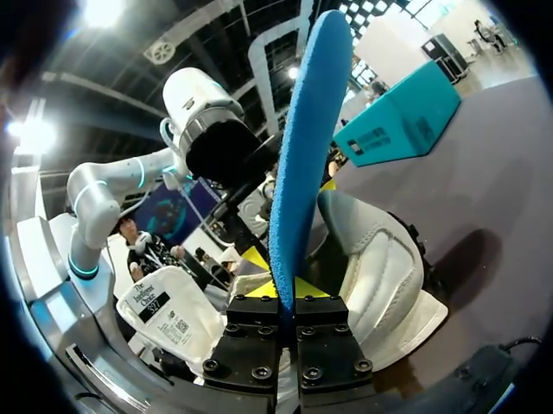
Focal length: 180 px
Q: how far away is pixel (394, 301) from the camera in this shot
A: 0.079 m.
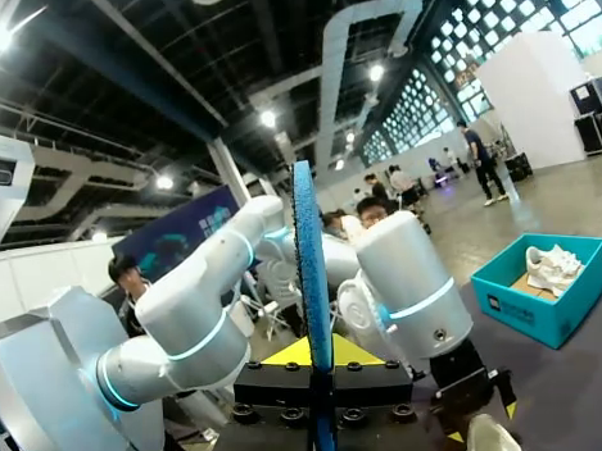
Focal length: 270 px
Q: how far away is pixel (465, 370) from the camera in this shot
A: 0.266 m.
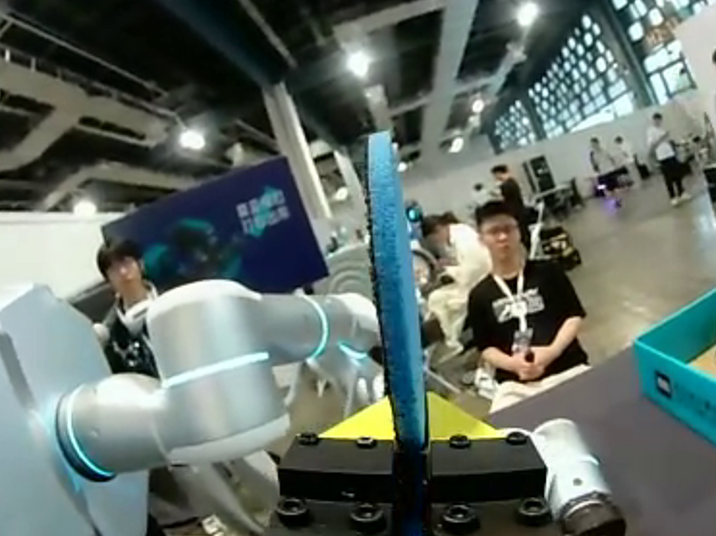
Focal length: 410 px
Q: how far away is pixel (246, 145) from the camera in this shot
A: 7.285 m.
